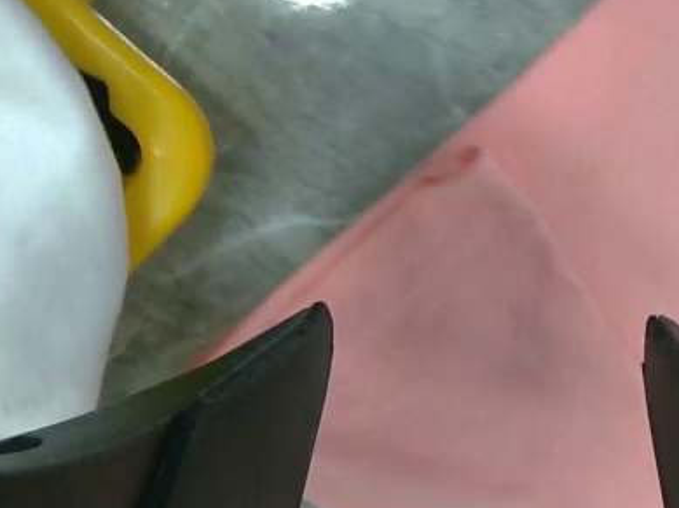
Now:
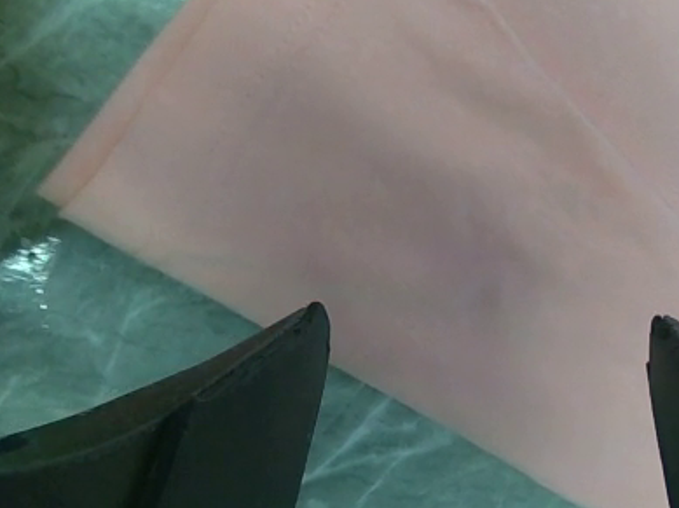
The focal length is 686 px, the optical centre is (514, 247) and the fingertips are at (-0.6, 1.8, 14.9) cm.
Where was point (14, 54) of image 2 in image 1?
[181, 272]
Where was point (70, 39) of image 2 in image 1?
[225, 265]
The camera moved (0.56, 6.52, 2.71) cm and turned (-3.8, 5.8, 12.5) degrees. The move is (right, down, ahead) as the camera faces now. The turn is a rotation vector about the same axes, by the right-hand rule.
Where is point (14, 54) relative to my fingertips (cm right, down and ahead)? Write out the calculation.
Match in image 1: (181, 272)
Lens distortion: small
Corrected for the turn = (181, 272) rotated by (3.8, -5.8, -12.5) degrees = (102, 310)
Parallax in y = 310 - 54 = 256 px
Pixels from centre = 310 - 247 = 63 px
Depth = (focal length · move down - pixels from centre · move ahead) / parallax = (686 · 6.52 - 63 · 2.71) / 256 = (4472.72 - 170.73) / 256 = 4301.99 / 256 = 16.8 cm
Right of the camera ≈ -12.4 cm
Down from the camera ≈ -4.8 cm
From the fingertips = (right, down, depth) - fingertips = (-12.4, -4.8, 16.8) - (-0.6, 1.8, 14.9) = (-11.8, -6.6, 1.9) cm
Between the fingers? no
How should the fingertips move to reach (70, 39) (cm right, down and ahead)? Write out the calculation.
Match in image 1: (225, 265)
Lens distortion: small
Corrected for the turn = (225, 265) rotated by (3.8, -5.8, -12.5) degrees = (147, 292)
Parallax in y = 292 - 39 = 253 px
Pixels from centre = 292 - 247 = 45 px
Depth = (focal length · move down - pixels from centre · move ahead) / parallax = (686 · 6.52 - 45 · 2.71) / 253 = (4472.72 - 121.95) / 253 = 4350.77 / 253 = 17.2 cm
Right of the camera ≈ -11.3 cm
Down from the camera ≈ -5.3 cm
From the fingertips = (right, down, depth) - fingertips = (-11.3, -5.3, 17.2) - (-0.6, 1.8, 14.9) = (-10.7, -7.1, 2.3) cm
Between the fingers? no
